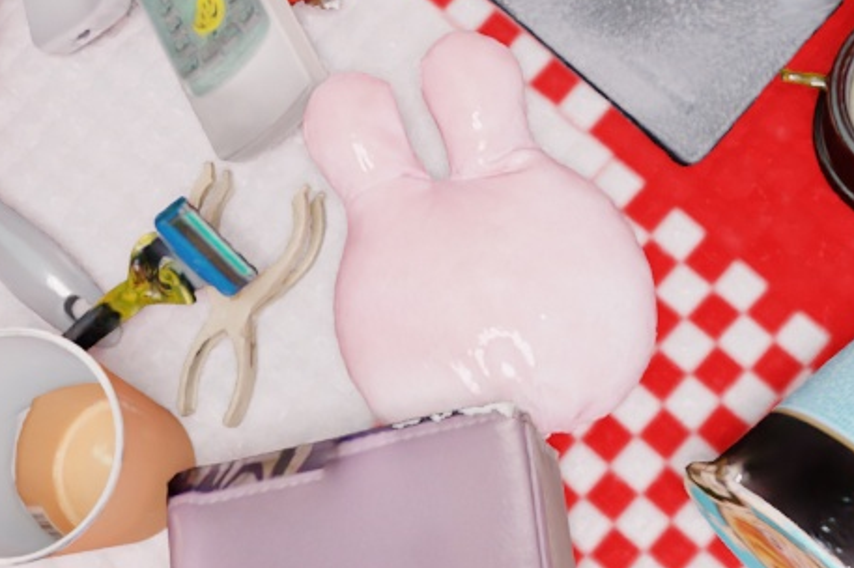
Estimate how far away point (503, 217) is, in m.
0.622
